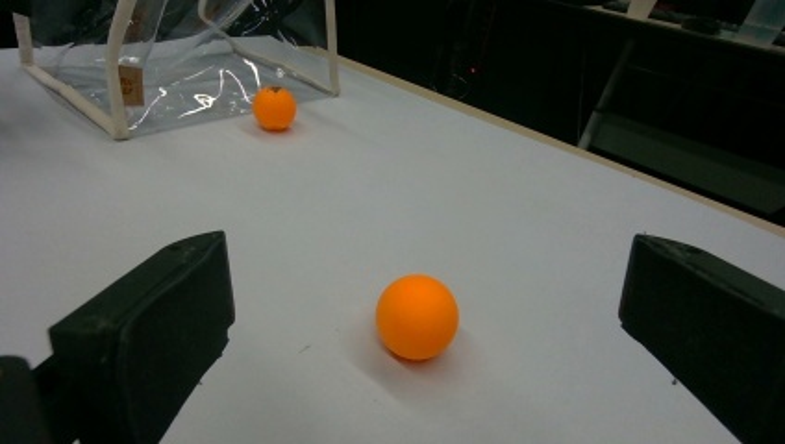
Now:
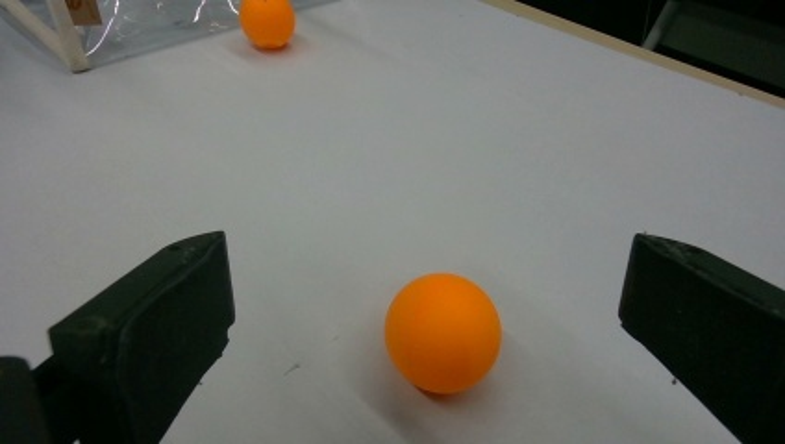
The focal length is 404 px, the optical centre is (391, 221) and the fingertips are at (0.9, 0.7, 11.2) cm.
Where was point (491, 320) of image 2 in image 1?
[452, 306]
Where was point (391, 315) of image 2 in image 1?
[381, 301]
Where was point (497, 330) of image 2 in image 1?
[456, 312]
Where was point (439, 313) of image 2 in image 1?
[416, 296]
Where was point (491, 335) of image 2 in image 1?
[453, 315]
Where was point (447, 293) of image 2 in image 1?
[421, 284]
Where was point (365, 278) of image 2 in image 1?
[356, 289]
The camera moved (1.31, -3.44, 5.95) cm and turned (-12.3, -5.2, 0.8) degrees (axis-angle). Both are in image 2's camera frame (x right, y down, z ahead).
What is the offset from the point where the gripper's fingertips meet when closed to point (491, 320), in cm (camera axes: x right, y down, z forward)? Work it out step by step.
Match in image 1: (452, 306)
Lens distortion: small
Corrected for the turn = (452, 306) rotated by (12.3, 5.2, -0.8) degrees = (489, 218)
Parallax in y = 218 - 320 = -102 px
Pixels from centre = 218 - 221 = -3 px
Depth = (focal length * move down - pixels from centre * move ahead) / parallax = (404 * (-3.44) - (-3) * 5.95) / (-102) = (-1389.76 - (-17.85)) / (-102) = -1371.91 / (-102) = 13.5 cm
Right of the camera = (x - centre x) * depth / focal length = (491 - 391) * 13.5 / 404 = 3.3 cm
Down from the camera = (y - centre y) * depth / focal length = (320 - 221) * 13.5 / 404 = 3.3 cm
From the fingertips = (right, down, depth) - fingertips = (3.3, 3.3, 13.5) - (0.9, 0.7, 11.2) = (2.4, 2.6, 2.3) cm
Between the fingers? no
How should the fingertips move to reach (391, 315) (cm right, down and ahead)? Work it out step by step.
Match in image 1: (381, 301)
Lens distortion: small
Corrected for the turn = (381, 301) rotated by (12.3, 5.2, -0.8) degrees = (418, 213)
Parallax in y = 213 - 315 = -102 px
Pixels from centre = 213 - 221 = -8 px
Depth = (focal length * move down - pixels from centre * move ahead) / parallax = (404 * (-3.44) - (-8) * 5.95) / (-102) = (-1389.76 - (-47.6)) / (-102) = -1342.16 / (-102) = 13.2 cm
Right of the camera = (x - centre x) * depth / focal length = (391 - 391) * 13.2 / 404 = 0.0 cm
Down from the camera = (y - centre y) * depth / focal length = (315 - 221) * 13.2 / 404 = 3.1 cm
From the fingertips = (right, down, depth) - fingertips = (0.0, 3.1, 13.2) - (0.9, 0.7, 11.2) = (-0.9, 2.4, 2.0) cm
Between the fingers? no
